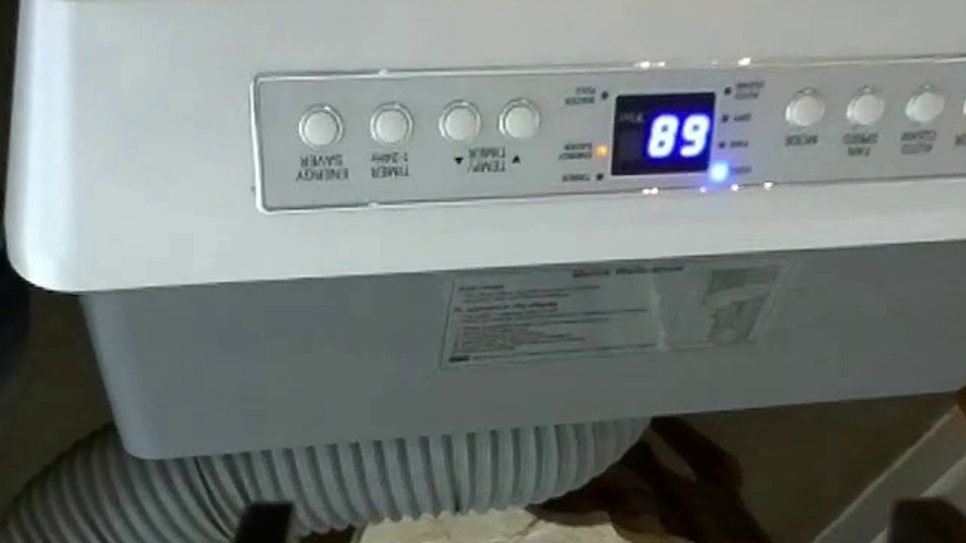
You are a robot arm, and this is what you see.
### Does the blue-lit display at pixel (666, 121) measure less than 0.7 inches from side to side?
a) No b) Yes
a) No

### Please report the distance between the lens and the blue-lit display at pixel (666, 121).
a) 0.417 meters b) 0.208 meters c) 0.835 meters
a) 0.417 meters

